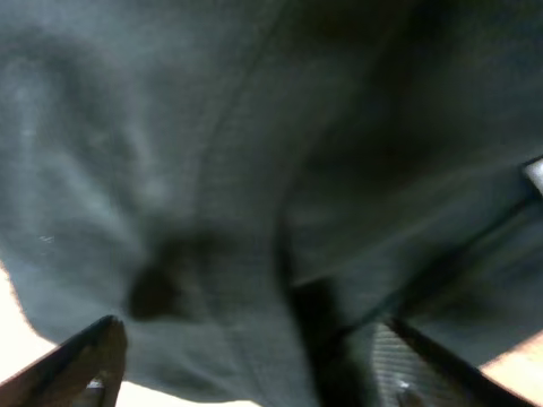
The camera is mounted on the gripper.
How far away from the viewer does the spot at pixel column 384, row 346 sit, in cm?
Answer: around 9.2 centimetres
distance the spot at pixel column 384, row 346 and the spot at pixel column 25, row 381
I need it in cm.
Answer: around 7.6 centimetres
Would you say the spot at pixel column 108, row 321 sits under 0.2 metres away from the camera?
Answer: yes
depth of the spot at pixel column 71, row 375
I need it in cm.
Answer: around 6.5 centimetres
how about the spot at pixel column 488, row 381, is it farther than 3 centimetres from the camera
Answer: yes
